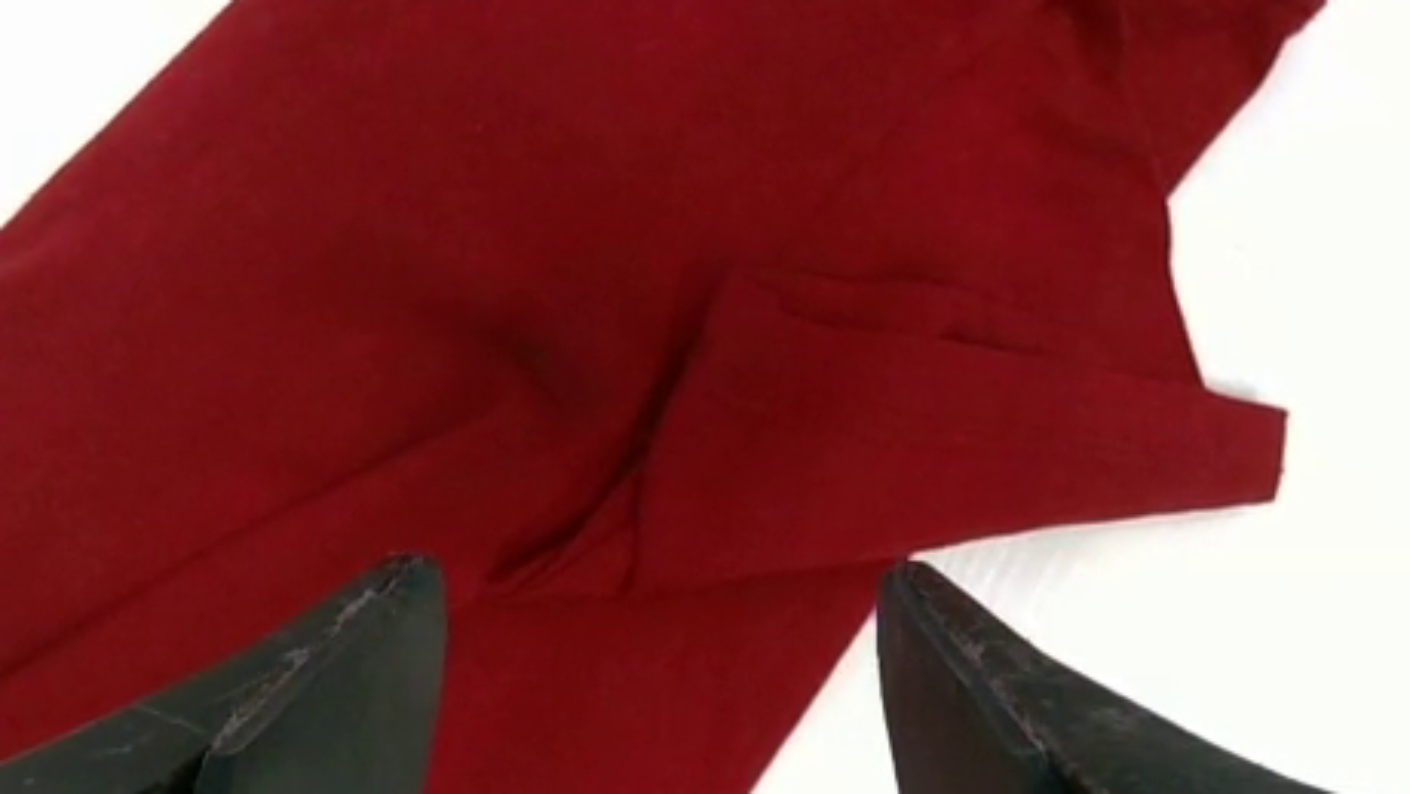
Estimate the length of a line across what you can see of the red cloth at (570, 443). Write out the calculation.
True size ≈ 19.1 cm
Edges: (202, 38), (806, 703)
Size in the image = √((806 − 202)² + (703 − 38)²) = 898 px
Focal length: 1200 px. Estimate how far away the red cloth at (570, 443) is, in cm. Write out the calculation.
Depth = focal length × true size ÷ size in the image = 1200 × 19.1 ÷ 898 = 25.5 cm
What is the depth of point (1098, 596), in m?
0.322
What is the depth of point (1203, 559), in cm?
33.5
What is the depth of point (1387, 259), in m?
0.357
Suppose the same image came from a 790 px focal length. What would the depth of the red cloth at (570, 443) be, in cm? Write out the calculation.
Depth = focal length × true size ÷ size in the image = 790 × 19.1 ÷ 898 = 16.8 cm
